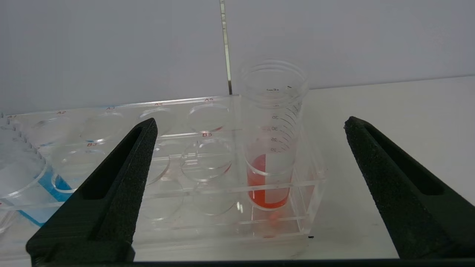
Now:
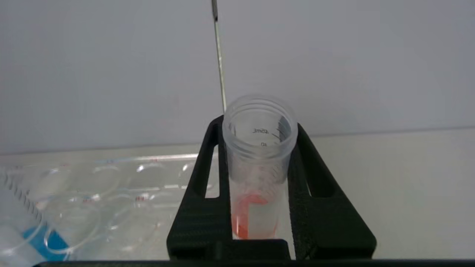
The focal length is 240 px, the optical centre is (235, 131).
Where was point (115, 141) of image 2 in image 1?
[115, 88]
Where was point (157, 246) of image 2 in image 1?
[169, 183]
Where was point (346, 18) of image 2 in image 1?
out of view
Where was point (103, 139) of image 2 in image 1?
[102, 86]
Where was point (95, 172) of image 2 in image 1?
[96, 119]
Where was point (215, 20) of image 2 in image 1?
out of view
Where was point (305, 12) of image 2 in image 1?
out of view
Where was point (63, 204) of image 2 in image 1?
[66, 150]
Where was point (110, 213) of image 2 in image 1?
hidden
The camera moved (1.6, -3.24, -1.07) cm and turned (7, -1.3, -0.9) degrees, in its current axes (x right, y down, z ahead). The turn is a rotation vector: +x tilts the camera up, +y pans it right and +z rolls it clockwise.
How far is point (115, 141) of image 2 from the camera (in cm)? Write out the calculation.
Same point in image 1: (115, 88)
Lens distortion: small
Corrected for the turn = (115, 88) rotated by (-7, 1.3, 0.9) degrees = (124, 116)
Disparity in y = 116 - 141 = -25 px
Pixels from centre = 116 - 131 = -15 px
Depth = (focal length * move down - pixels from centre * move ahead) / disparity = (240 * (-3.24) - (-15) * (-1.07)) / (-25) = (-777.6 - 16.05) / (-25) = -793.65 / (-25) = 31.7 cm
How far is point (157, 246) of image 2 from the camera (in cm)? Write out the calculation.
Same point in image 1: (169, 183)
Lens distortion: small
Corrected for the turn = (169, 183) rotated by (-7, 1.3, 0.9) degrees = (172, 213)
Disparity in y = 213 - 246 = -33 px
Pixels from centre = 213 - 131 = 82 px
Depth = (focal length * move down - pixels from centre * move ahead) / disparity = (240 * (-3.24) - 82 * (-1.07)) / (-33) = (-777.6 - (-87.74)) / (-33) = -689.86 / (-33) = 20.9 cm
